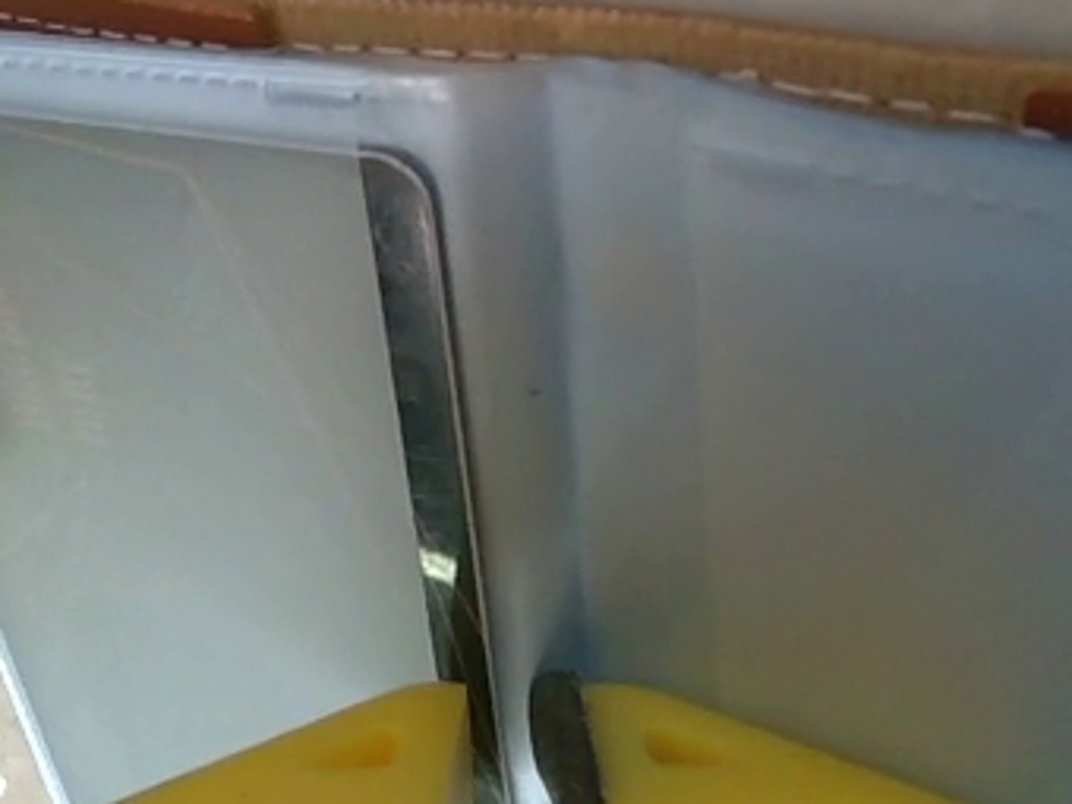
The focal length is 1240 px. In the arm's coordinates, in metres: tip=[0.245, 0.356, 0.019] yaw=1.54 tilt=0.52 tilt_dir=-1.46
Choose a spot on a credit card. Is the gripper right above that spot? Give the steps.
Credit card: pixel (427, 433)
Where the gripper would land: (522, 745)
Error right in the image ≈ -0.007 m
Error up in the image ≈ 0.028 m
Image right, in the arm's axes = (cos(yaw), sin(yaw)) = (cos(1.54), sin(1.54)) = (0.031, 1.000)
Image up, in the arm's axes = (-sin(yaw), cos(yaw)) = (-1.000, 0.031)
Move = error right · image right + error up · image up = -0.007 · (0.031, 1.000) + 0.028 · (-1.000, 0.031) = (-0.028, -0.006) m
Goal = tip + move = (0.245, 0.356) + (-0.028, -0.006) = (0.217, 0.350) m
Length of the move = √((-0.028)² + (-0.006)²) = 0.029 m
Lined up (within 0.02 m)? 0.029 ≥ 0.02, so no
